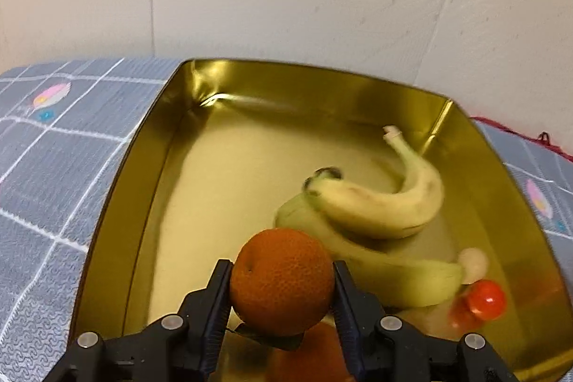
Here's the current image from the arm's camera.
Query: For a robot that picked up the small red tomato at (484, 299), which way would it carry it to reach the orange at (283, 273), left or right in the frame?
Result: left
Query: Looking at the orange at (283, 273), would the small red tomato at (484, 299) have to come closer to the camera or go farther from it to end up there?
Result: closer
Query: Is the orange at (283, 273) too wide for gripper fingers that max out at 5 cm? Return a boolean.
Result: false
